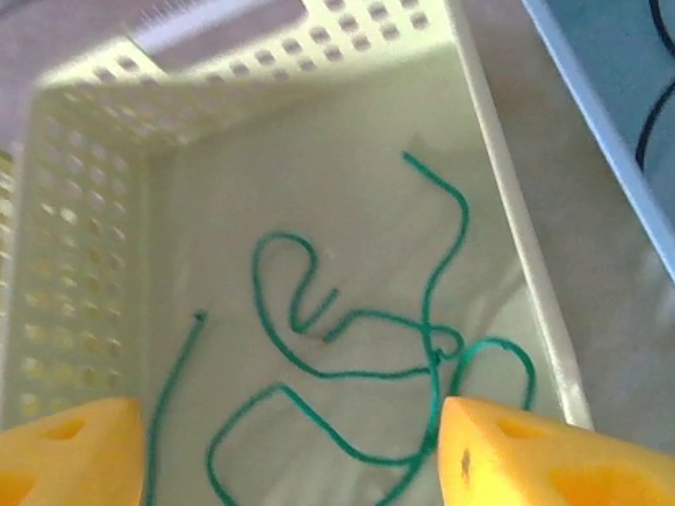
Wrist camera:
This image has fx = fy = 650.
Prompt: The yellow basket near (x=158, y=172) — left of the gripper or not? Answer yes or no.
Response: yes

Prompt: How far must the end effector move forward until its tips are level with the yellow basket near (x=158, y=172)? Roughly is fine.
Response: Approximately 10 inches.

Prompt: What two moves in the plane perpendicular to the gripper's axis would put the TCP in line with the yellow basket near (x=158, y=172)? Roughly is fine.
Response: Left: 3 inches, then down: 3 inches.

